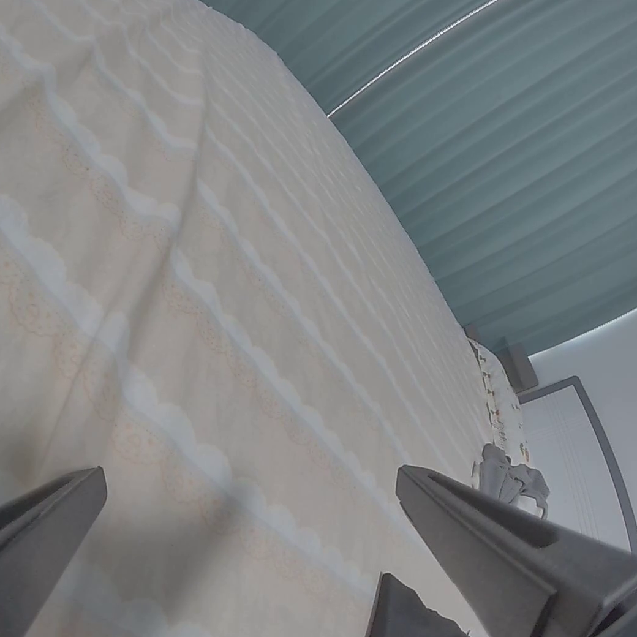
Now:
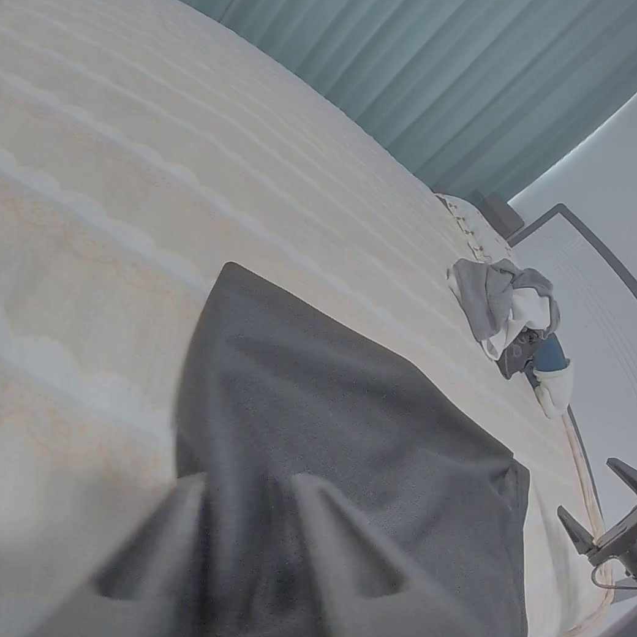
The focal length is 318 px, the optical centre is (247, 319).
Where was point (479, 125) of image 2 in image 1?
[529, 283]
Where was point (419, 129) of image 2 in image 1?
[475, 271]
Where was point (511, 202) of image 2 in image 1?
[531, 357]
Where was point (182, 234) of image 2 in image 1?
[370, 553]
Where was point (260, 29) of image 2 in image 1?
[366, 132]
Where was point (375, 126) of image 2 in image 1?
[437, 256]
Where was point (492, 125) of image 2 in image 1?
[540, 286]
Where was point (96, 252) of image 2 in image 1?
[339, 595]
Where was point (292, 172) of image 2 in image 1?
[411, 416]
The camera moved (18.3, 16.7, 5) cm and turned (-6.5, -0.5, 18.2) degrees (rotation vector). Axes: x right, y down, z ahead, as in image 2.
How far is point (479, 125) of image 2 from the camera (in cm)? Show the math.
In image 1: (529, 283)
Lens distortion: too large to triangulate
Estimated depth: about 118.4 cm
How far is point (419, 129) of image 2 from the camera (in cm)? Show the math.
In image 1: (475, 271)
Lens distortion: too large to triangulate
Estimated depth: about 128.4 cm
